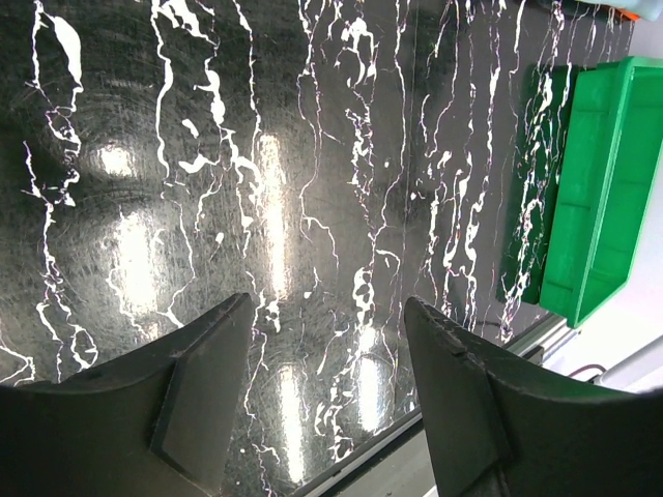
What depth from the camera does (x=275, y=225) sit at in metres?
0.280

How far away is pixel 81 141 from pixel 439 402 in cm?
19.9

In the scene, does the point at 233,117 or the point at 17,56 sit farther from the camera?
the point at 233,117

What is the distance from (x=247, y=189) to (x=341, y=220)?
8.7 cm

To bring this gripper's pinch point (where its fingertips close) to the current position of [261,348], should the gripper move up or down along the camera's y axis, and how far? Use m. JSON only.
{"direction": "down", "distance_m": 0.052}

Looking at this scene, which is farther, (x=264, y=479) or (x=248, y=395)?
(x=264, y=479)

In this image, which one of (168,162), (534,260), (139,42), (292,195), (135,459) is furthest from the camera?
(534,260)

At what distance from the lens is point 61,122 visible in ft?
0.616

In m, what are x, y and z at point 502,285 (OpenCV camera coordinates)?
(0.228, 0.044, 0.540)

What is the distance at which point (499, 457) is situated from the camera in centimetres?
6.6

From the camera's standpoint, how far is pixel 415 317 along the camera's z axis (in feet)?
0.439

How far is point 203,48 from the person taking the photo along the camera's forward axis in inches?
8.66

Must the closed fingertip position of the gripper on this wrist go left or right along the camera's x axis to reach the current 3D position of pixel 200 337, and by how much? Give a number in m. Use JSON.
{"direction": "left", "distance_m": 0.031}

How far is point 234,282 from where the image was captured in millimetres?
271

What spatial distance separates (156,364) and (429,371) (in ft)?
0.235

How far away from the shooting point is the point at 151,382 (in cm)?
7.0

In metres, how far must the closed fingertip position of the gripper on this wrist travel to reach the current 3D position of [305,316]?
0.176

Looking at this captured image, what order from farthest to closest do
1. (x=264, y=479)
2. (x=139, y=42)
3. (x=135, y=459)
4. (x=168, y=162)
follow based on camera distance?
(x=264, y=479)
(x=168, y=162)
(x=139, y=42)
(x=135, y=459)

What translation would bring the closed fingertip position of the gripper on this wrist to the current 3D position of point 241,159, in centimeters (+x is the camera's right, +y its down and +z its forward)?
(-5.5, -7.7, 10.3)

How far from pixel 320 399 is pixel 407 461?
20.8cm

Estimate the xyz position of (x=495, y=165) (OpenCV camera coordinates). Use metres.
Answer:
(0.181, -0.097, 0.448)

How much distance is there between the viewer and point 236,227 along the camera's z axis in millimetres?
261

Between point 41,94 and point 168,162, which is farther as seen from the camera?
point 168,162

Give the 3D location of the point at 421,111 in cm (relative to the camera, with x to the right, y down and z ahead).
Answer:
(7.6, -12.2, 34.7)

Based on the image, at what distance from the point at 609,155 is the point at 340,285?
0.407 meters

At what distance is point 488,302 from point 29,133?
500 millimetres

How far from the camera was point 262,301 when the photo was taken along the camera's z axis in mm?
291
